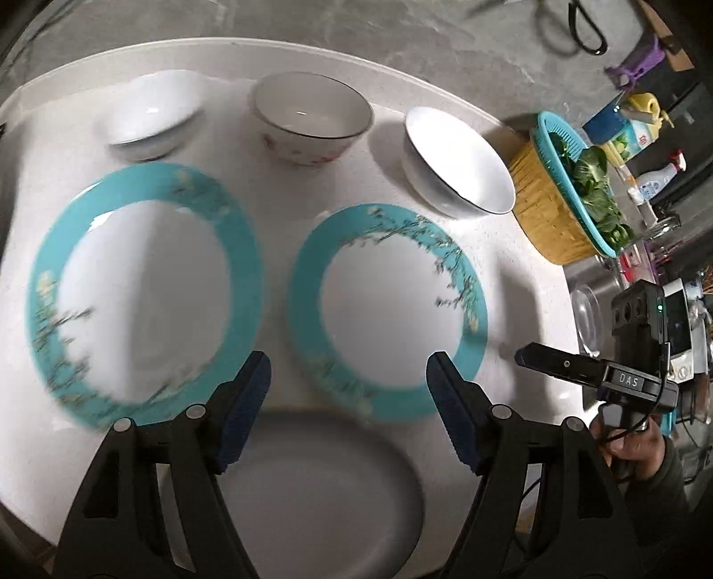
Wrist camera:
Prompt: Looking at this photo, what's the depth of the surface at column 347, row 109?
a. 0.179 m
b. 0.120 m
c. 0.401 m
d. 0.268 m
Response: d. 0.268 m

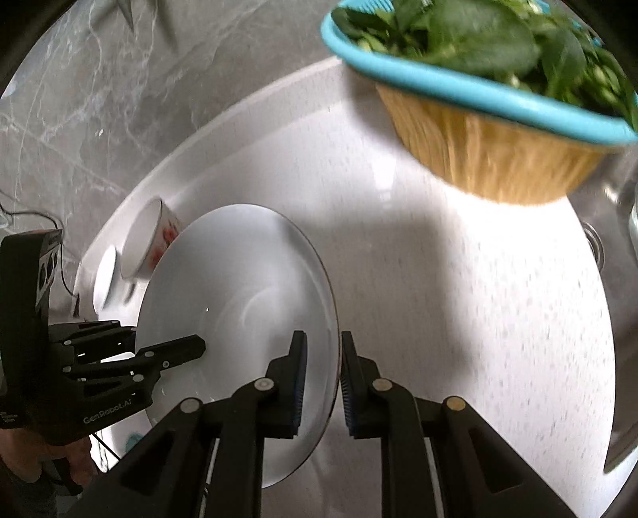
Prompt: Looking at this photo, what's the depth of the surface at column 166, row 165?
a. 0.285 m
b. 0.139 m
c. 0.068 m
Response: a. 0.285 m

